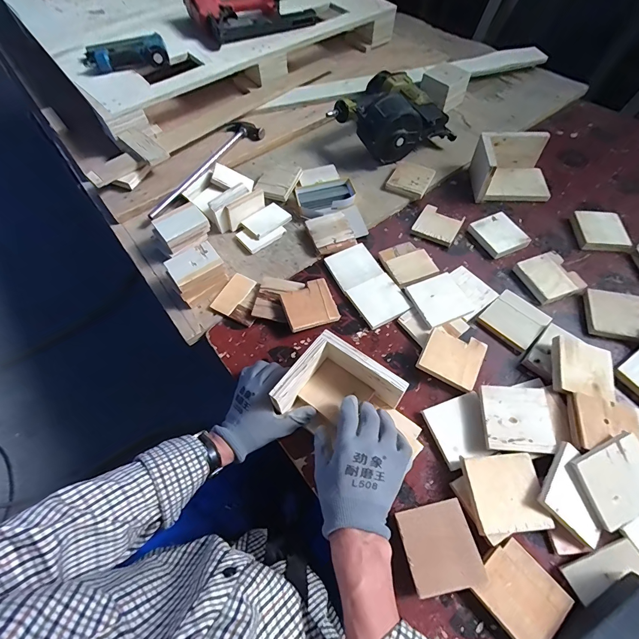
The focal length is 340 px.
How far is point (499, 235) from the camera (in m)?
0.683
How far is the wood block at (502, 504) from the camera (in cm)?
44.9
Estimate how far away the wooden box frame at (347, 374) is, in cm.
48.6
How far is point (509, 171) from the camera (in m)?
0.703
